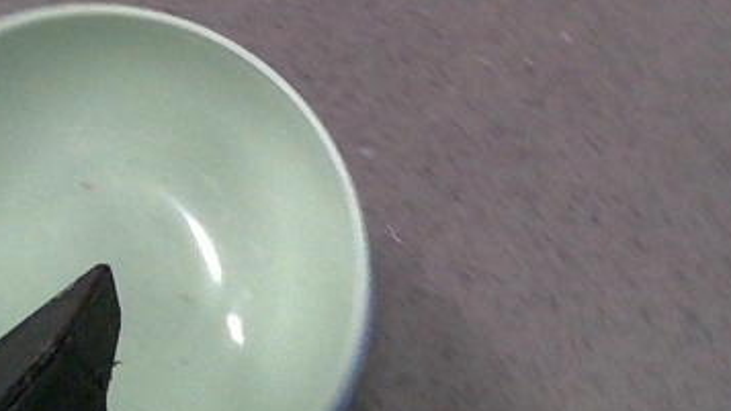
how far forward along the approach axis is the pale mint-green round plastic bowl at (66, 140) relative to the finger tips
around 14.5 centimetres

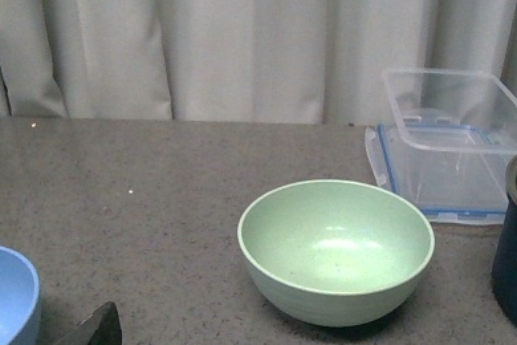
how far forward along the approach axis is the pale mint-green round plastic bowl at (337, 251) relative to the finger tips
around 27.8 centimetres

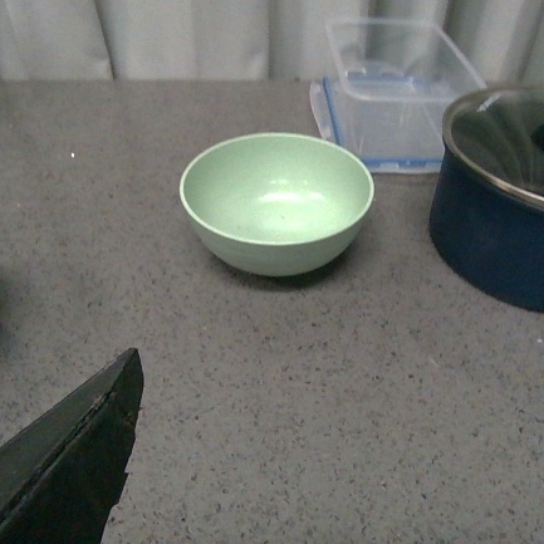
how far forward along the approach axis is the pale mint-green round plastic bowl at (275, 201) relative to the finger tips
around 29.6 centimetres

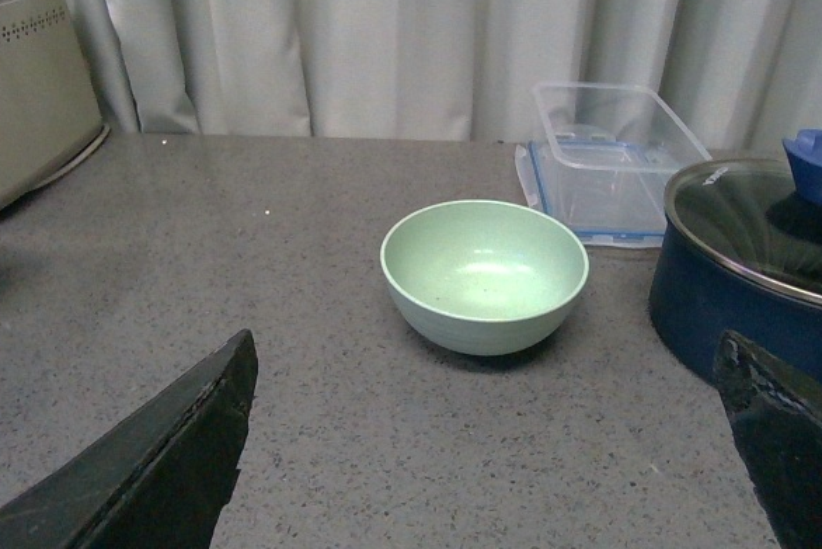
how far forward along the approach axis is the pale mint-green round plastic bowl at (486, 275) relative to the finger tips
around 27.7 centimetres

